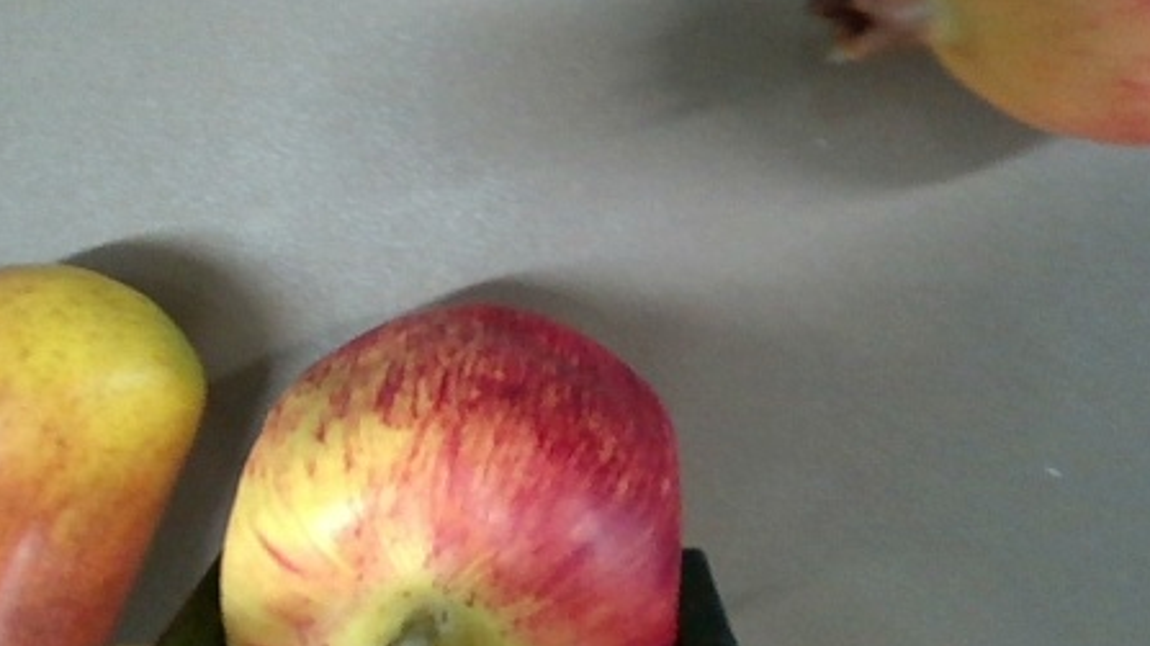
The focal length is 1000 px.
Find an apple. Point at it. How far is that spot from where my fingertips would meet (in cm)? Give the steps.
Where the fingertips would meet: pixel (460, 630), depth ≈ 16.4 cm
Apple: pixel (454, 536), depth ≈ 12.3 cm
Ahead = object depth - fingertip depth = 12.3 - 16.4 = -4.1 cm
Right of the fingertips ≈ 0.2 cm
Down from the fingertips ≈ -2.7 cm
Straight-line distance = √(ahead² + right² + down²) = √((-4.1)² + 0.2² + (-2.7)²) = 4.9 cm
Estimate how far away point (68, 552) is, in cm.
15.1
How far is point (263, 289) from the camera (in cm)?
18.7
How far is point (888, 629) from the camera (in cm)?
18.3
